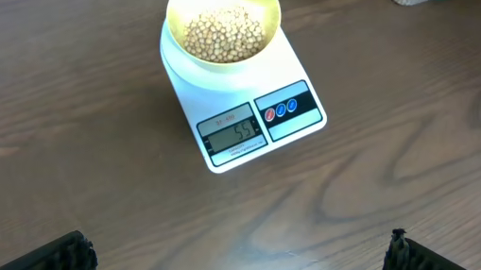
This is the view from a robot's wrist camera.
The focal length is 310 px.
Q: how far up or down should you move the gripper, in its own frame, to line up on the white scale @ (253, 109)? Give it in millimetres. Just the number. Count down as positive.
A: 46
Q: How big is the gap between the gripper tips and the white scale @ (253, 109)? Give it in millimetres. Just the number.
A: 274
